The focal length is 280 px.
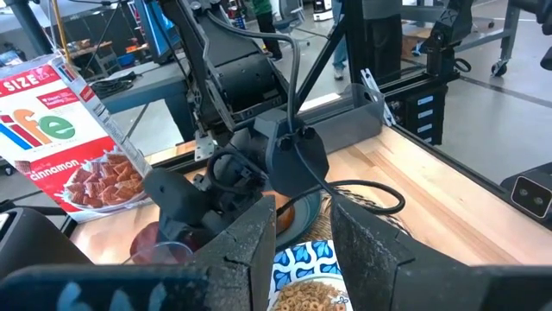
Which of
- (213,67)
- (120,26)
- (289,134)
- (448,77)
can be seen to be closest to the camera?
(289,134)

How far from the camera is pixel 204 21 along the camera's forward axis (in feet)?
1.069

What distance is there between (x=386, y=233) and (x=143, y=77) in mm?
1238

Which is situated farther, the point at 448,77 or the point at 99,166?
the point at 448,77

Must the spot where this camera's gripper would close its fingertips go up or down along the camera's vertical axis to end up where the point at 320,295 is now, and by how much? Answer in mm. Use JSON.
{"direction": "down", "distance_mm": 144}

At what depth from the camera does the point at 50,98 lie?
0.428 m

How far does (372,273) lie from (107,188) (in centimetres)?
61.8

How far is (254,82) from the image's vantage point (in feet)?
0.984

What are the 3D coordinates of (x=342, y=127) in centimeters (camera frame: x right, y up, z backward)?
(12.6, 6.1, -55.0)

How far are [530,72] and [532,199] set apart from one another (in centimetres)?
309.8

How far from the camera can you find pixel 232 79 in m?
0.291

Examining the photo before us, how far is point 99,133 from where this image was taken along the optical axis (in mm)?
488

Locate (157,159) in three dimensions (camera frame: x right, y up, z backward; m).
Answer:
(-0.335, -0.003, -0.771)

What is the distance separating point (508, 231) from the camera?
35.2 centimetres

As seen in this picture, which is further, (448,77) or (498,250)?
(448,77)

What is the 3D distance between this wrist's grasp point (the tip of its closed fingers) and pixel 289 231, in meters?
0.333

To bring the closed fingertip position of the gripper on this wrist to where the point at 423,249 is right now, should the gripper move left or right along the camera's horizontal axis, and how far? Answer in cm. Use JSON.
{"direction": "right", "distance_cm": 2.4}

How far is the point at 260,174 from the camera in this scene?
0.305m

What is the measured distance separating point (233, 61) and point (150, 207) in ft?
1.407

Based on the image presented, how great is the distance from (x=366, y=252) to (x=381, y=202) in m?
0.406

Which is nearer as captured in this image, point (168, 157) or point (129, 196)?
point (129, 196)

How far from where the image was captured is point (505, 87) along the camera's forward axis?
2451mm

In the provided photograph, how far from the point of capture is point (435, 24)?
737mm

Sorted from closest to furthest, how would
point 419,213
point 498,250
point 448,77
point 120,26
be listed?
point 498,250 < point 419,213 < point 448,77 < point 120,26

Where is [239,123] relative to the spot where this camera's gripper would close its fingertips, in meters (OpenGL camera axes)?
(-0.051, 0.055, -0.180)

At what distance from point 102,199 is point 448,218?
634 mm

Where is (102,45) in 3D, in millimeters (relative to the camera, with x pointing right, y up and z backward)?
(-3334, 2133, -5226)
